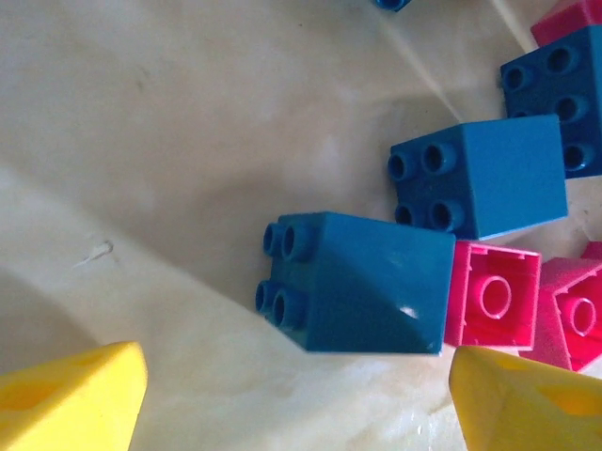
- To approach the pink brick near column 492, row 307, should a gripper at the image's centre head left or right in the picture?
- Right
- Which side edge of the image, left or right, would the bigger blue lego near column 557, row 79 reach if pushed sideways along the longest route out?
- Left
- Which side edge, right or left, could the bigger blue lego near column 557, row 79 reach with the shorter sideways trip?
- Right
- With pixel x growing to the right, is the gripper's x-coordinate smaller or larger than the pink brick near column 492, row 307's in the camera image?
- Smaller
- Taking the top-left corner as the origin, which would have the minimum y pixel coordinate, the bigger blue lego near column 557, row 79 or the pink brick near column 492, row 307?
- The bigger blue lego
